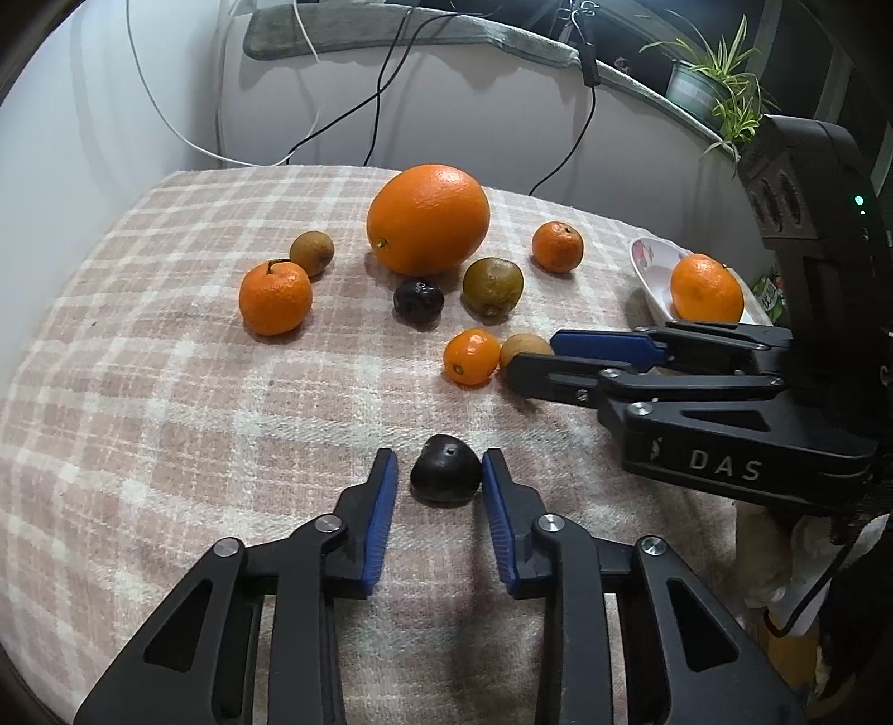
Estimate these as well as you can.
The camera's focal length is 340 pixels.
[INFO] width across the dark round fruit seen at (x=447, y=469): 2 cm
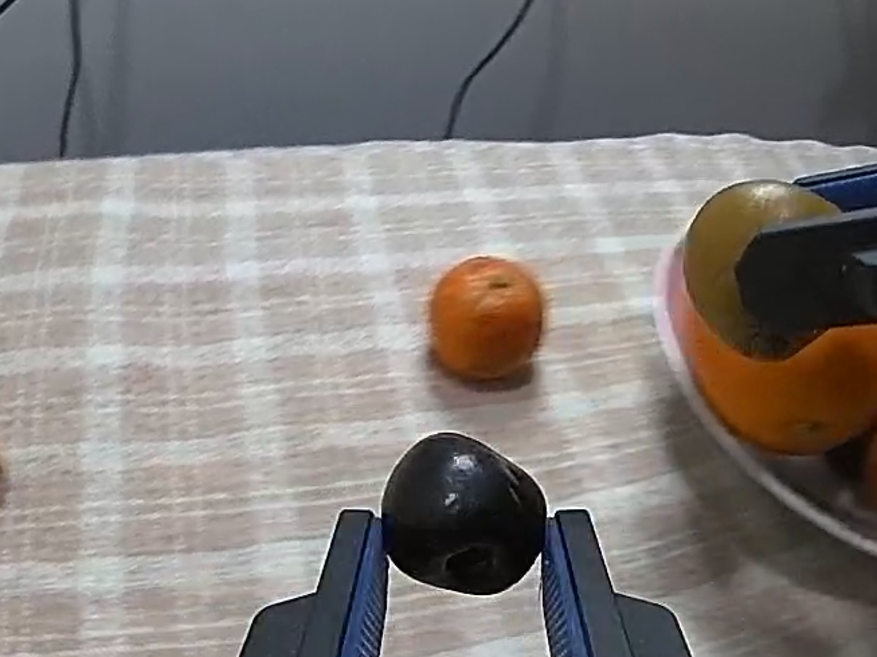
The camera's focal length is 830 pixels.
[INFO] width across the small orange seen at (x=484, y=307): 4 cm
